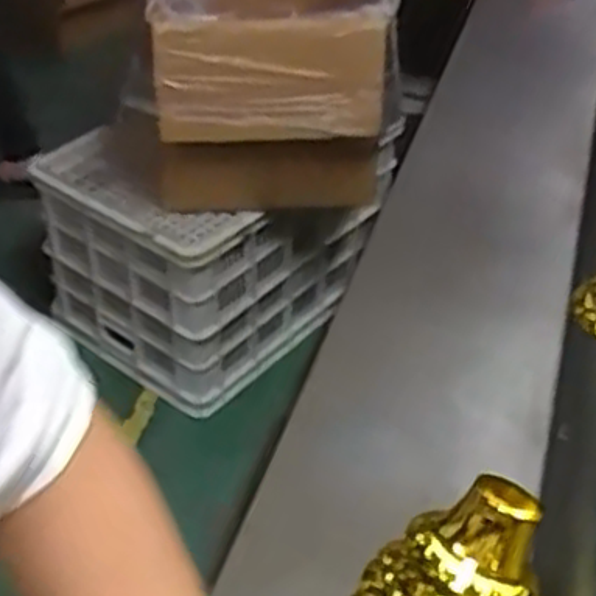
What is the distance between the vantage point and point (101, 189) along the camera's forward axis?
5.968 feet

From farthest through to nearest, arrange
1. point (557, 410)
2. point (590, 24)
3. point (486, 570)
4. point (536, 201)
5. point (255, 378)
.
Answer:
point (255, 378) > point (590, 24) > point (536, 201) > point (557, 410) > point (486, 570)

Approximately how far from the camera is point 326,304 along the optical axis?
2.208 m

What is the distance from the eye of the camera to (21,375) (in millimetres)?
374

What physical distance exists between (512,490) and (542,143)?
36.10 inches

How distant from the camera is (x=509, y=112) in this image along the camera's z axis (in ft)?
5.276

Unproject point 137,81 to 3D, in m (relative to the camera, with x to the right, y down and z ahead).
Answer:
(-0.272, -0.367, 1.620)

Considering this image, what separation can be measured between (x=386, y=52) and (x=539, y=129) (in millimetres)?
273

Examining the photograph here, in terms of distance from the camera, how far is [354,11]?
1.613 metres

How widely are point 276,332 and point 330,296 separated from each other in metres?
0.251

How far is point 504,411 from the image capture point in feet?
3.387

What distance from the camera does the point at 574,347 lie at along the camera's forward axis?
103.1cm

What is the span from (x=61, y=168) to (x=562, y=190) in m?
0.969

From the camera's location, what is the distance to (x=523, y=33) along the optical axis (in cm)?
188.7

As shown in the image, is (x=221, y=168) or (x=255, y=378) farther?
(x=255, y=378)

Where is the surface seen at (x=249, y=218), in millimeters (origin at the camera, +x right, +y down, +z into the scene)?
(-89, -146, 1772)

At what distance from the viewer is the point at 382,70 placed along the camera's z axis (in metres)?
1.561

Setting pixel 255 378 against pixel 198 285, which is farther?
pixel 255 378

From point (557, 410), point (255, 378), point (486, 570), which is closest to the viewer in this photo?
point (486, 570)

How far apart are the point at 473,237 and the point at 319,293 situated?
874mm

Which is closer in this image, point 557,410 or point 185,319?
point 557,410

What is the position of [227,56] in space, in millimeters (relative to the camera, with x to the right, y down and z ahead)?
(-112, -387, 1537)

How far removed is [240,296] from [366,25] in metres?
0.588
